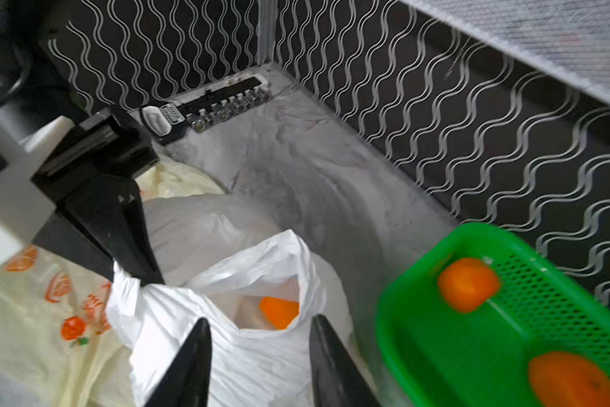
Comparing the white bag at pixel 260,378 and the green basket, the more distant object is the green basket.
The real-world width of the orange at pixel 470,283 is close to 0.074 meters.
